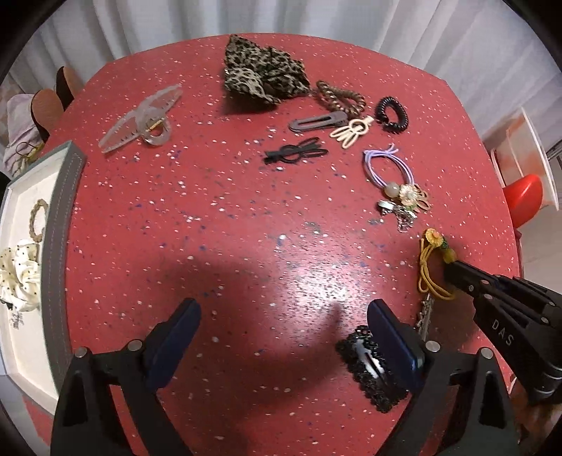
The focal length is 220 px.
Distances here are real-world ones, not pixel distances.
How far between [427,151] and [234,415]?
0.31 meters

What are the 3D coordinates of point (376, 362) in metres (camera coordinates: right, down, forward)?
(0.067, 0.087, 0.127)

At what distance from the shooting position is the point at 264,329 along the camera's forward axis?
0.13 m

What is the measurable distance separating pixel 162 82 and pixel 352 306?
0.33 meters

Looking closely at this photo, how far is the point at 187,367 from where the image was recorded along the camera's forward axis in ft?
0.40

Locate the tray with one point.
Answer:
(61, 218)

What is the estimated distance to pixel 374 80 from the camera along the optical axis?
225 mm

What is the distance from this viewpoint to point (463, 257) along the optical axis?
0.533ft

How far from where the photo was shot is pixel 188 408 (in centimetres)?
11.2

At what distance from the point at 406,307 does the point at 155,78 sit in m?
0.40

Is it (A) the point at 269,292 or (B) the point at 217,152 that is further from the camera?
(B) the point at 217,152

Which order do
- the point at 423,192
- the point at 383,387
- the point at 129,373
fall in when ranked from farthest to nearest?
the point at 423,192, the point at 383,387, the point at 129,373

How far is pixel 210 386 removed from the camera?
11.9 centimetres

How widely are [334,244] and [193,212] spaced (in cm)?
10.7

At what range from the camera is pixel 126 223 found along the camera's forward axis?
0.14 metres

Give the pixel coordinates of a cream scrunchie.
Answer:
[18,274]

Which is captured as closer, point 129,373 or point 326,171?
point 129,373

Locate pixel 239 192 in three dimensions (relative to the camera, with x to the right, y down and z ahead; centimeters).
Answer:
(-3.3, -3.6, 15.8)

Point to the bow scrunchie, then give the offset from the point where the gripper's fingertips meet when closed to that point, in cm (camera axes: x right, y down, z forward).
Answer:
(263, 77), offset (-1.8, -18.5, 2.8)

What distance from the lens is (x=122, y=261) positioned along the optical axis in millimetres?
136
